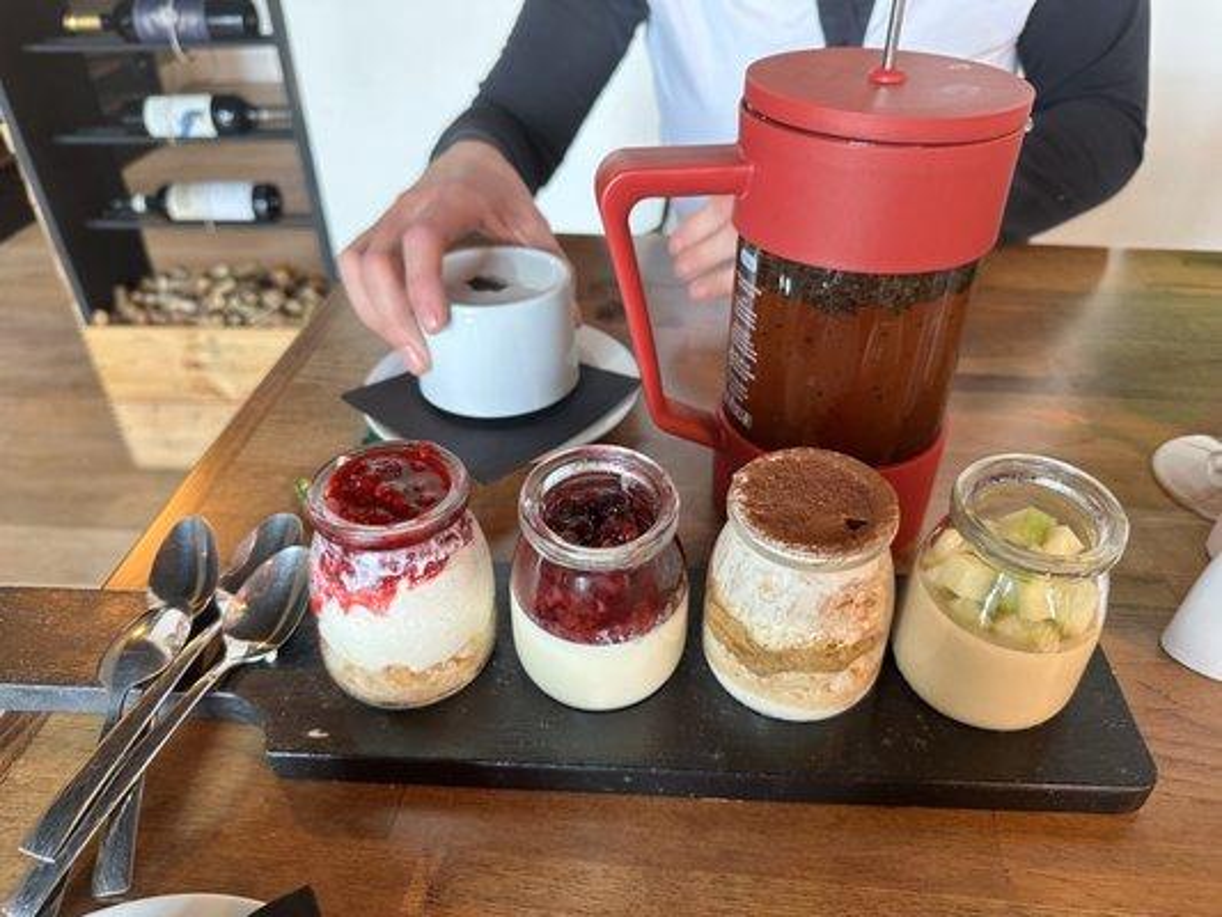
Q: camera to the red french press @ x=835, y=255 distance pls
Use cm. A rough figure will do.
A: 44 cm.
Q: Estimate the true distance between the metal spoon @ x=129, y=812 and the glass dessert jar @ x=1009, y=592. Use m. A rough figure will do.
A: About 0.30 m, straight-line.
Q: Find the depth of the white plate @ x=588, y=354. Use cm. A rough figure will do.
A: Approximately 66 cm.
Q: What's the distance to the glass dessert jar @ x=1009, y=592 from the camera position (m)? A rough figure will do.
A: It's roughly 0.43 m from the lens.
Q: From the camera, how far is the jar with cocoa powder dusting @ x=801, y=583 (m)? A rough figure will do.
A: That's 0.42 m.
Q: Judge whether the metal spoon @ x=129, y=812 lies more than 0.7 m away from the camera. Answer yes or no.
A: No.
